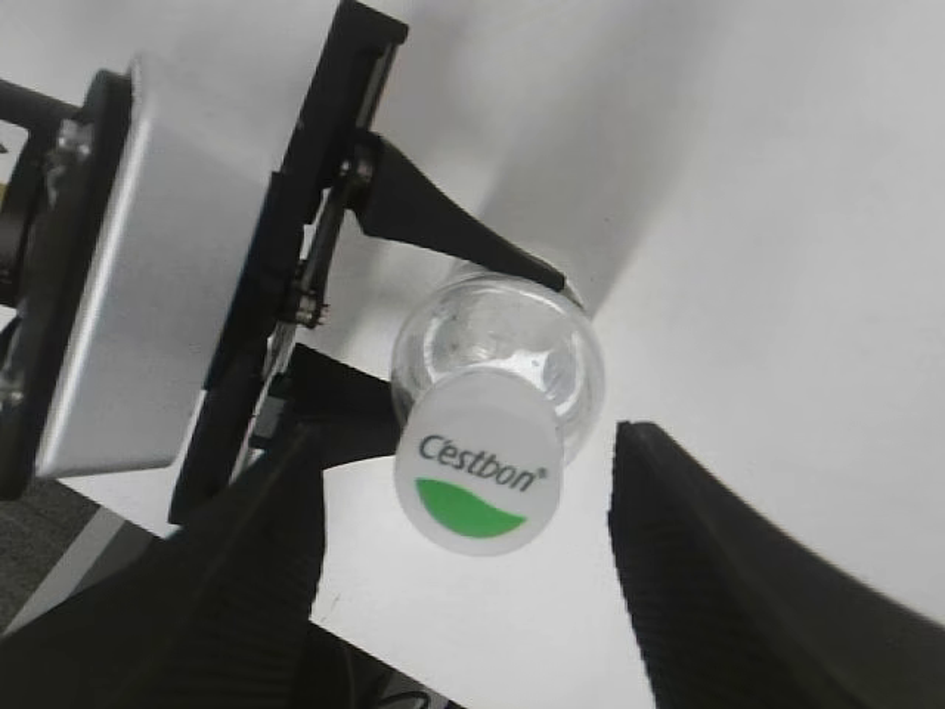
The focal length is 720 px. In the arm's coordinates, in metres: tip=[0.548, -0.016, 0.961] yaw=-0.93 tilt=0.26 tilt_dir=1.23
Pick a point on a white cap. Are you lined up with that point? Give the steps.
White cap: at (477, 466)
Where the gripper would land: (481, 438)
Error right in the picture ≈ -0.001 m
Error up in the picture ≈ -0.004 m
Picture right, in the arm's axes = (cos(yaw), sin(yaw)) = (cos(-0.93), sin(-0.93)) = (0.598, -0.802)
Picture up, in the arm's axes = (-sin(yaw), cos(yaw)) = (0.802, 0.598)
Move = error right × picture right + error up × picture up = -0.001 × (0.598, -0.802) + (-0.004) × (0.802, 0.598) = (-0.004, -0.002) m
New position = tip + move = (0.548, -0.016) + (-0.004, -0.002) = (0.544, -0.018) m
Length of the move = √((-0.004)² + (-0.002)²) = 0.004 m
Lined up (within 0.02 m)? 0.004 < 0.02, so yes
